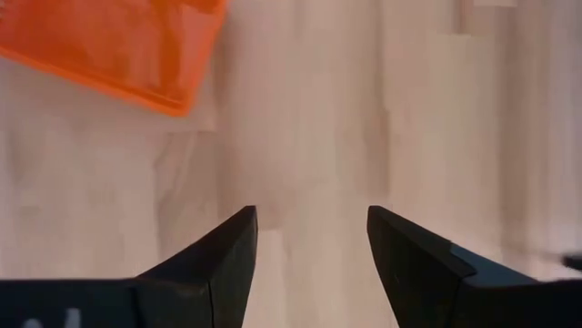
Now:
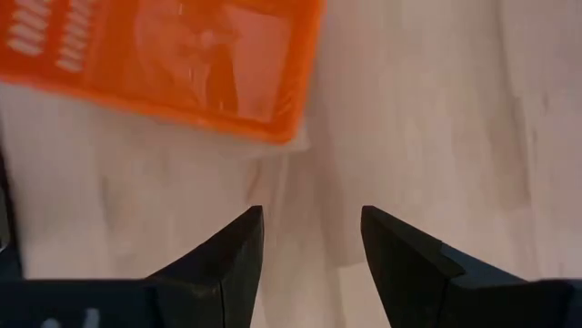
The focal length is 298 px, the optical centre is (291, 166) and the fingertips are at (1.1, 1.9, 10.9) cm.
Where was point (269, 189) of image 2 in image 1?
[176, 160]
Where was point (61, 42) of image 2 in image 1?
out of view
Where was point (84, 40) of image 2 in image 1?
out of view
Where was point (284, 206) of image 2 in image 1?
[188, 174]
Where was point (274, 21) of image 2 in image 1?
[194, 11]
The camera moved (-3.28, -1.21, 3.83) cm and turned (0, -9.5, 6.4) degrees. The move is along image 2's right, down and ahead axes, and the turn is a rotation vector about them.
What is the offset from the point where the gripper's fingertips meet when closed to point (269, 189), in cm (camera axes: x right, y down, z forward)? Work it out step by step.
Same point in image 1: (176, 160)
Lens distortion: small
Corrected for the turn = (176, 160) rotated by (0, 9.5, -6.4) degrees = (230, 170)
Parallax in x = 230 − 269 = -39 px
Pixels from centre = 230 − 291 = -61 px
Depth = (focal length × move right − pixels from centre × move ahead) ÷ parallax = (298 × (-3.28) − (-61) × 3.83) ÷ (-39) = (-977.44 − (-233.63)) ÷ (-39) = -743.81 ÷ (-39) = 19.1 cm
Right of the camera = (x − centre x) × depth ÷ focal length = (269 − 291) × 19.1 ÷ 298 = -1.4 cm
Down from the camera = (y − centre y) × depth ÷ focal length = (189 − 166) × 19.1 ÷ 298 = 1.5 cm
From the fingertips = (right, down, depth) − fingertips = (-1.4, 1.5, 19.1) − (1.1, 1.9, 10.9) = (-2.5, -0.4, 8.2) cm
If I closed now, would that point be between the fingertips? no
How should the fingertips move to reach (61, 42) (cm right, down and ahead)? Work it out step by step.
Same point in image 1: out of view, so can't triangulate
Depth ≈ 16.3 cm
Right of the camera ≈ -12.8 cm
Down from the camera ≈ -6.9 cm
From the fingertips = (right, down, depth) − fingertips = (-12.8, -6.9, 16.3) − (1.1, 1.9, 10.9) = (-13.9, -8.8, 5.4) cm
If I closed now, would that point be between the fingertips? no
